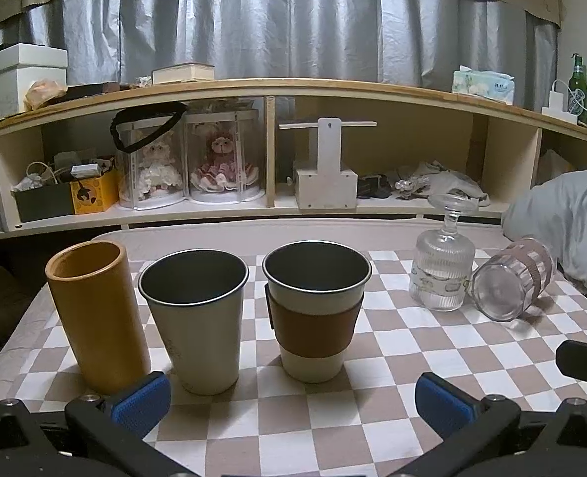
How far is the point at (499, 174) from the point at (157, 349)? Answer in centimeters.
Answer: 105.0
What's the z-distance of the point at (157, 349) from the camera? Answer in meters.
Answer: 0.338
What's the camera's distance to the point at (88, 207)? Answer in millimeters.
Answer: 830
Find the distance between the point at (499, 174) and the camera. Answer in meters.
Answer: 0.996
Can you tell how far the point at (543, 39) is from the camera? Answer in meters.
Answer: 0.992
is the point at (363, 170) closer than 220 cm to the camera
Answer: yes
